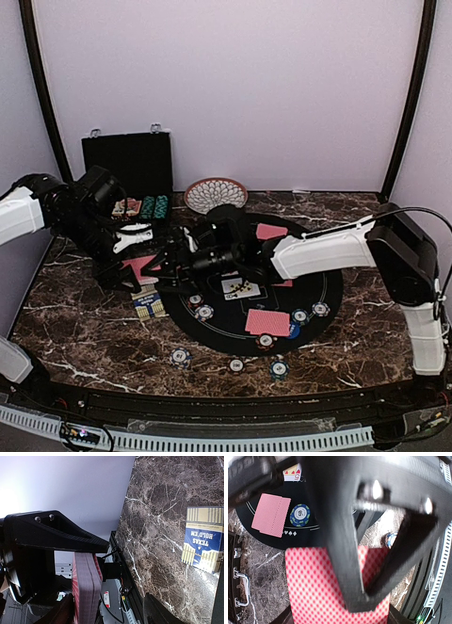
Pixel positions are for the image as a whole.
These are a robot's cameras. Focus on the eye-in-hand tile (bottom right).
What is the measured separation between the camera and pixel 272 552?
251 mm

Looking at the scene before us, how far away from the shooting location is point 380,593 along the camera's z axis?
5.5 centimetres

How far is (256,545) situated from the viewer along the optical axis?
0.25m

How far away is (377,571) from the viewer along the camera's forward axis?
62mm

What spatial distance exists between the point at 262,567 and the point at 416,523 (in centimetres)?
30.8

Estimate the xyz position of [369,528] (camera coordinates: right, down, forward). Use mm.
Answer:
(69, -24, 249)

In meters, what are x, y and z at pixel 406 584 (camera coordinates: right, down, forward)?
(0.169, 0.106, 0.247)

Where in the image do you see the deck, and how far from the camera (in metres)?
[312,589], 0.064 metres

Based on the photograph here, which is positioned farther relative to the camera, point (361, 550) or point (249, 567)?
point (249, 567)

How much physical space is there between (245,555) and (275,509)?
5.98 inches

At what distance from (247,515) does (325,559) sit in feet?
0.99

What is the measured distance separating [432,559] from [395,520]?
0.15 m

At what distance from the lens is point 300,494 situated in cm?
24.8

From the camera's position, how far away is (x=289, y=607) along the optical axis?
7.0cm

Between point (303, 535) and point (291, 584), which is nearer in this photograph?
point (291, 584)

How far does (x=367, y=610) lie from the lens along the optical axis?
0.06 metres

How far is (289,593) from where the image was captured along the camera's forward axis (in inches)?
2.55

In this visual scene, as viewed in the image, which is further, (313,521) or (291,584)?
(313,521)
